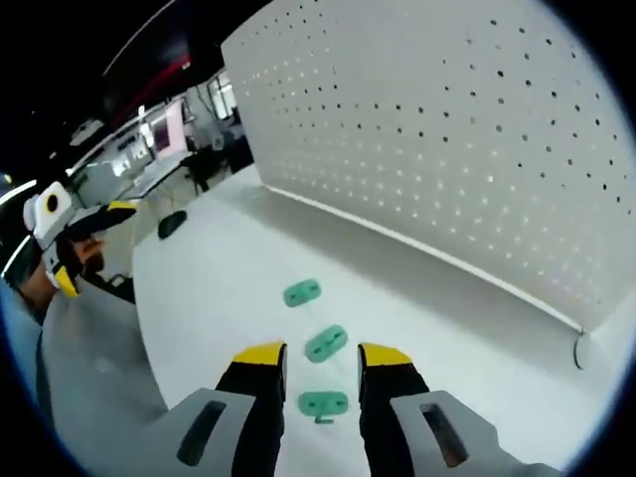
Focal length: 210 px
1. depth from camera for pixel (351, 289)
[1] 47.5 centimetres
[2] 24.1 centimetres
[2]
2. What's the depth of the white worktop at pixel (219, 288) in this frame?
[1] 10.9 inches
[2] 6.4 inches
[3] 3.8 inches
[1]
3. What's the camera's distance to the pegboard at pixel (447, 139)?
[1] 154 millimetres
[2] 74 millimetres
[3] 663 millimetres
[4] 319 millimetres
[1]
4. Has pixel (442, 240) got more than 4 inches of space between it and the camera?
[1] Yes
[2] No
[1]
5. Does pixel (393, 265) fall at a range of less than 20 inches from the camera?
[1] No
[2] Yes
[2]
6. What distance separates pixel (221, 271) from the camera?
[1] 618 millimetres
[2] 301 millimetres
[2]
